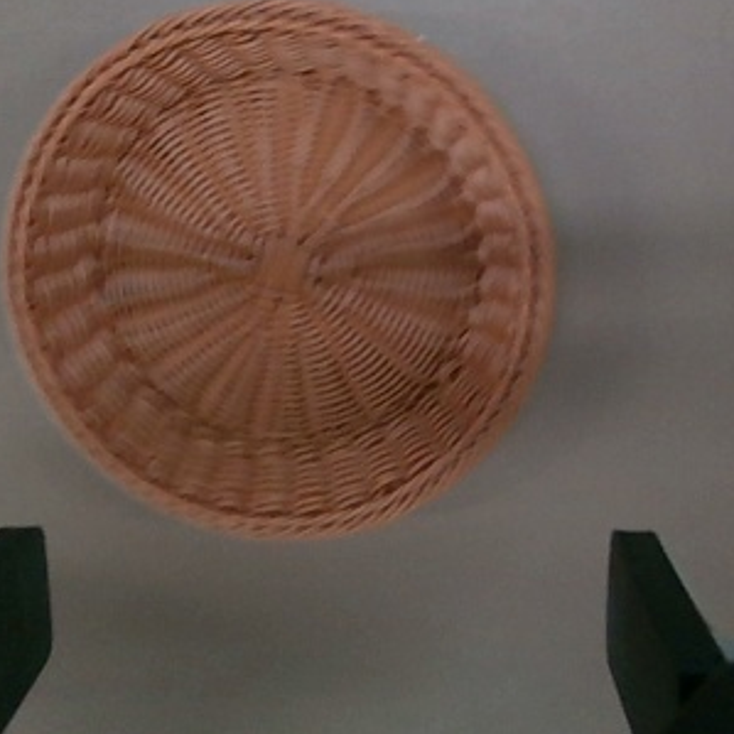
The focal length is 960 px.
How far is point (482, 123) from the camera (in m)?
0.48
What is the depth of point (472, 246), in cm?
53.7
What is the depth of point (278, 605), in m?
0.60
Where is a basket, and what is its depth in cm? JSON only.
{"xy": [283, 236], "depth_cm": 54.3}
